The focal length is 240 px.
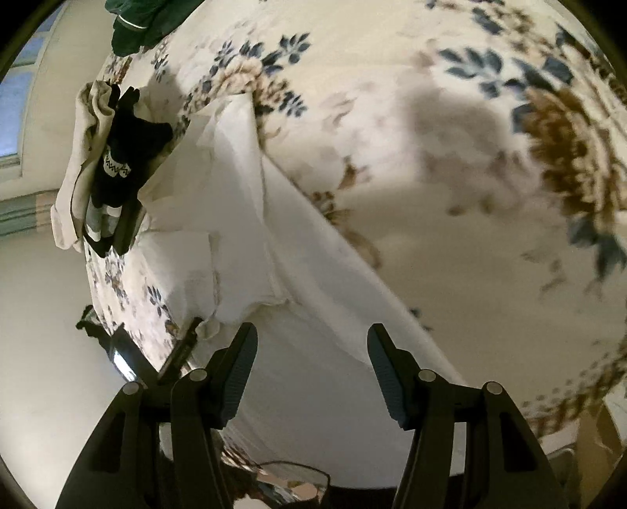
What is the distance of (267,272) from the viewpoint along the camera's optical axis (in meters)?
0.289

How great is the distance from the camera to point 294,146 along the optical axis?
0.825 feet

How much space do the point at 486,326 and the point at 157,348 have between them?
68.8 cm

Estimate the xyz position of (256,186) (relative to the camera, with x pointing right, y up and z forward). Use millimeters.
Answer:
(-64, 99, 277)

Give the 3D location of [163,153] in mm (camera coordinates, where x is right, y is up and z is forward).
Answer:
(-268, 211, 353)

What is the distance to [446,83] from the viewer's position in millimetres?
157

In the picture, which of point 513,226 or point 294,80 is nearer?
point 513,226

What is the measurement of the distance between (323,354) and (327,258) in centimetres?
12.3

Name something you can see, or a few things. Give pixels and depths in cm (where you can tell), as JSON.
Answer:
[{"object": "green garment", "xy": [133, 23]}, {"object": "floral blanket", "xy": [450, 176], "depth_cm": 18.2}]

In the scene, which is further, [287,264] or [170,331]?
[170,331]

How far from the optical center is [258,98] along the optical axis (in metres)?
0.260

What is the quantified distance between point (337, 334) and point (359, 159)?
19.1cm

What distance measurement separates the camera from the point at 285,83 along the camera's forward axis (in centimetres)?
23.8

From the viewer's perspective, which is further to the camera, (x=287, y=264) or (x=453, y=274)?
(x=287, y=264)

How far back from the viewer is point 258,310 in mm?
322

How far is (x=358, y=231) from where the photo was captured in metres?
0.236

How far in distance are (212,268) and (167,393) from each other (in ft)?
0.925

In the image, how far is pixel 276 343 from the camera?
321 mm
